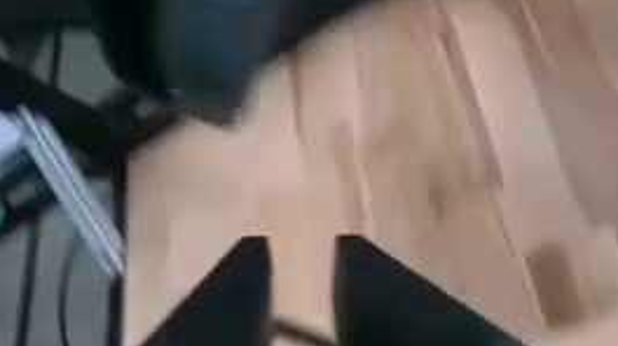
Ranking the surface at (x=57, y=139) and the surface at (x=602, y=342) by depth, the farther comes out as the surface at (x=57, y=139).
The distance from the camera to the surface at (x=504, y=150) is 41.9cm.
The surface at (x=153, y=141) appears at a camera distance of 64.5cm.
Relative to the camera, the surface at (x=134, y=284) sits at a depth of 58.4cm.
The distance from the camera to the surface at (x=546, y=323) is 36.7cm.
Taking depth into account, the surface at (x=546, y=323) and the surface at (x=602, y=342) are 6.3cm apart.
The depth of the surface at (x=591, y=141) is 38.9cm.
